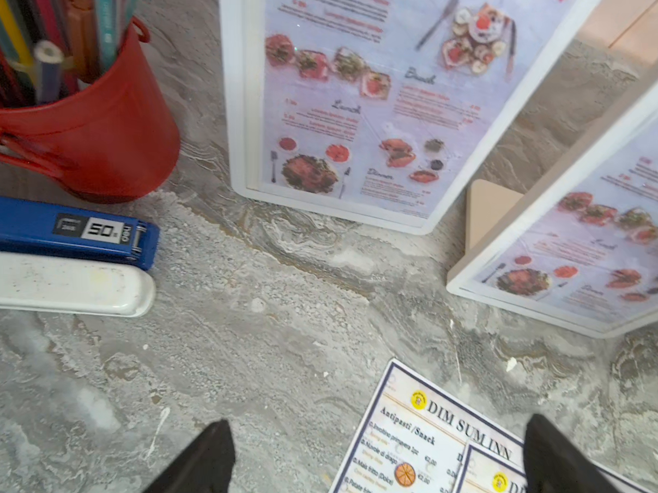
Query: Report fingertip-to-white case at <38, 284> range. Answer in cm.
Result: 23.1
Query: Side of the red pencil cup at <90, 134> with respect to the end effector: left or right?
Result: left
Query: Looking at the image, how far left or right of the fingertips is the blue stapler at <33, 233> (cm)?
Result: left by 20.2
